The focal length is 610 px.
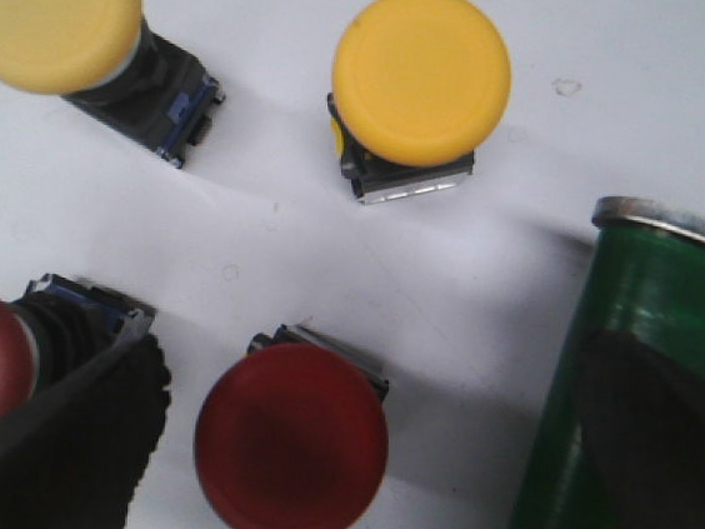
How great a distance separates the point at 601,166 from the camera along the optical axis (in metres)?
0.201

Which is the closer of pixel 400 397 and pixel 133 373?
pixel 133 373

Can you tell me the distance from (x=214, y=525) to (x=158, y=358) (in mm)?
113

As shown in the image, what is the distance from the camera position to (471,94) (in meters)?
0.128

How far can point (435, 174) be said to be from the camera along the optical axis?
0.171 metres

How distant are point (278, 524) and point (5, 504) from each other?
65mm

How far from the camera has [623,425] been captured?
9.0 cm

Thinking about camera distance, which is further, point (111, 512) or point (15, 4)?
point (15, 4)

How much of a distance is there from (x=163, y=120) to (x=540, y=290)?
0.415ft

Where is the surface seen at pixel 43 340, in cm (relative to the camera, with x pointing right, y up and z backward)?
(-7.0, -1.7, -14.4)

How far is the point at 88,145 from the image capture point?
20.4 centimetres

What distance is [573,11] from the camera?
0.205m

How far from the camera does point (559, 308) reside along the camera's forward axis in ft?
0.648

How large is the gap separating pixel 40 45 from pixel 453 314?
0.135m

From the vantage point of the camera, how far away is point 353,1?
8.11 inches

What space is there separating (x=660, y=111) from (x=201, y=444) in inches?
6.93

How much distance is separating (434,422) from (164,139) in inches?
4.67

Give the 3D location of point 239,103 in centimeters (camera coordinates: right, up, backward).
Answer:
(-3.8, 5.4, -20.4)

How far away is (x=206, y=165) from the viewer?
203 mm

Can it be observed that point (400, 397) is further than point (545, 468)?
Yes

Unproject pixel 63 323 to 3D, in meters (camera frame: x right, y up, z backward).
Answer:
(-0.073, -0.015, -0.158)

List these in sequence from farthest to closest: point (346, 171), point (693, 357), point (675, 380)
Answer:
point (346, 171) > point (693, 357) > point (675, 380)

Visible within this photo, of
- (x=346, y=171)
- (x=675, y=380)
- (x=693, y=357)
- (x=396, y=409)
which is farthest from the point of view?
(x=396, y=409)
